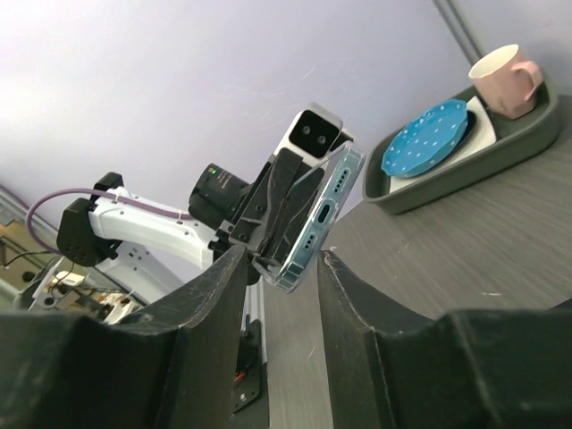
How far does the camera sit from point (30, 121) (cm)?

~76.6 centimetres.

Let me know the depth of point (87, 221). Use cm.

~46.6 centimetres.

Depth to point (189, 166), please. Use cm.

~83.8 centimetres.

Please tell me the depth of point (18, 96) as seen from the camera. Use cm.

~74.3 centimetres.

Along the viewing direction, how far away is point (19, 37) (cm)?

~70.1 centimetres.

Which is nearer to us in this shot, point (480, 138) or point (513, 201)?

Point (513, 201).

